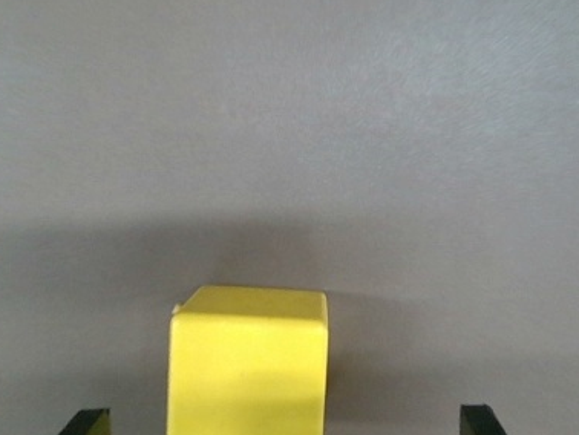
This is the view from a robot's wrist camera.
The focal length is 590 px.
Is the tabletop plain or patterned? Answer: Plain, with no bold pattern
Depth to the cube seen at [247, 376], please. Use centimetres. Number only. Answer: 18.5
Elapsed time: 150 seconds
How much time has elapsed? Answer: 150 seconds
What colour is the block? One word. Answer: Yellow
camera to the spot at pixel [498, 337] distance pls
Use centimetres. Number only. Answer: 22.6
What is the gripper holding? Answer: The gripper isn't holding anything; its fingers are apart.
